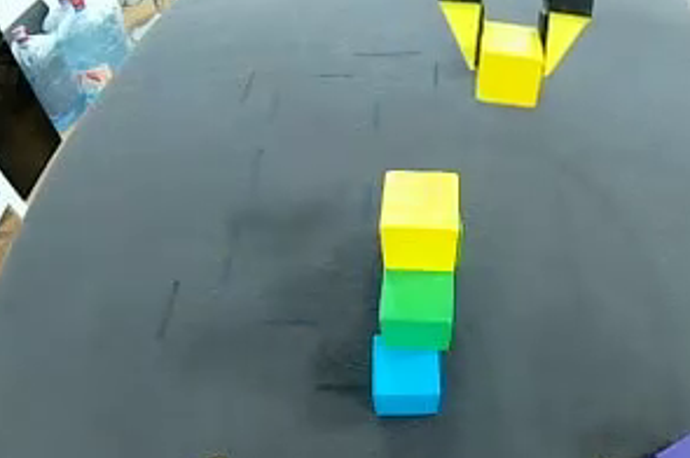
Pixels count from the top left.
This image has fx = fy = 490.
Input: When handing tools across in bottom-to-top image order, which of the green cube near column 415, row 297 or the yellow cube near column 419, row 199 passes over last?
Output: The yellow cube
Input: In top-left-origin pixel coordinates, would checking whether the y of the blue cube near column 403, row 375 exceeds the y of the green cube near column 415, row 297 return true?
Output: Yes
